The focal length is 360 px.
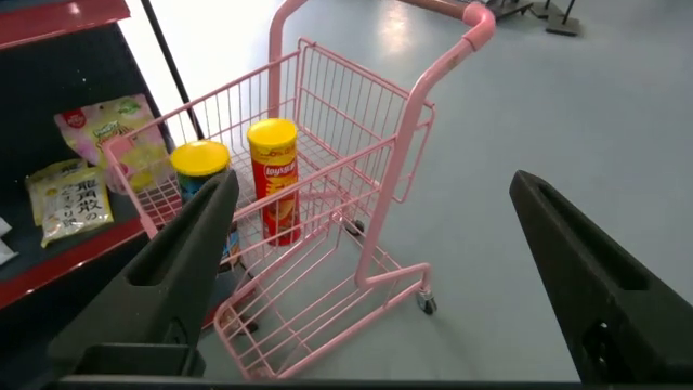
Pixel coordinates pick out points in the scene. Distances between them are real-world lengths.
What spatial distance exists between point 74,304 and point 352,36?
2.204m

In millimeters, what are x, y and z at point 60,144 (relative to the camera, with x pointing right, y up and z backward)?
(-664, 131, -841)

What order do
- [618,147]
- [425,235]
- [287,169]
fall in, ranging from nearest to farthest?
[287,169]
[425,235]
[618,147]

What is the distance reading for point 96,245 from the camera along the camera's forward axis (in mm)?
733

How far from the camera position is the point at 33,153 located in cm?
81.9

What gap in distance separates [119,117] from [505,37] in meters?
2.333

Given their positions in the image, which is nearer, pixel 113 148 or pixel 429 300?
pixel 113 148

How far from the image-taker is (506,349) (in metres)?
1.003

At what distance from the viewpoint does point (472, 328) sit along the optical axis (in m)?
1.041

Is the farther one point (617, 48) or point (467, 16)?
point (617, 48)

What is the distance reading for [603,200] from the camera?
137.2 centimetres

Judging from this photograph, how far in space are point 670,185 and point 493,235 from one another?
2.669 ft

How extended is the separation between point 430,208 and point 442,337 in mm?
477

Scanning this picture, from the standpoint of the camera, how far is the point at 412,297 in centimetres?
110.7

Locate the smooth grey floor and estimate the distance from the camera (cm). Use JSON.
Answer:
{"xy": [563, 98], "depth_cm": 183.8}

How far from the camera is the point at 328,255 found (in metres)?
1.152

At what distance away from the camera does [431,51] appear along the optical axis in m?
2.334

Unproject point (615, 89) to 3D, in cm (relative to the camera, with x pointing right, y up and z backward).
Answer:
(144.6, 59.1, -189.4)
